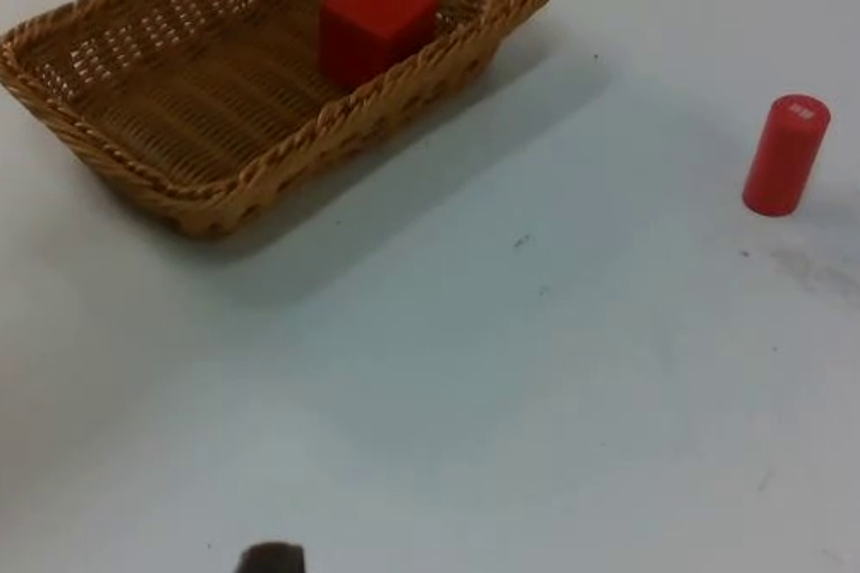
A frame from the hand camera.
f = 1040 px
**Question:** what is distance of the cube to the camera
Report lengths in centimeters. Round it. Say it as you would aloud.
**Answer:** Fifty-nine centimetres

**Question:** What depth would a depth sensor at the camera report for the cylinder? Report lengths in centimeters. Round it. Say it as you would aloud.
**Answer:** Fifty-three centimetres

